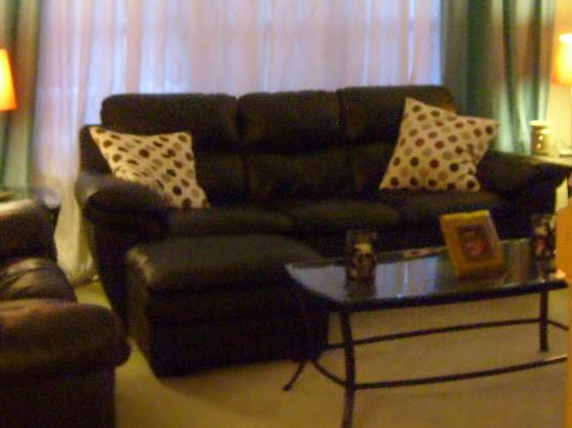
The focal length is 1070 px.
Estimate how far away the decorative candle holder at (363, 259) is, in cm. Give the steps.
Edge pixels: (361, 229), (361, 283)
Real size ≈ 20.0 cm
Size in pixels = 283 - 229 = 54 px
Distance = focal length · real size / size in pixels = 1070 · 20.0 / 54 = 396.3 cm
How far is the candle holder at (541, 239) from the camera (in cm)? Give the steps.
Edge pixels: (543, 213), (542, 273)
Real size ≈ 23.9 cm
Size in pixels = √((543 - 542)² + (273 - 213)²) = 60 px
Distance = focal length · real size / size in pixels = 1070 · 23.9 / 60 = 426.2 cm
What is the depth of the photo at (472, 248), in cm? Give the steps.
Edge pixels: (465, 212), (481, 278)
Real size ≈ 26.0 cm
Size in pixels = √((481 - 465)² + (278 - 212)²) = 68 px
Distance = focal length · real size / size in pixels = 1070 · 26.0 / 68 = 409.1 cm
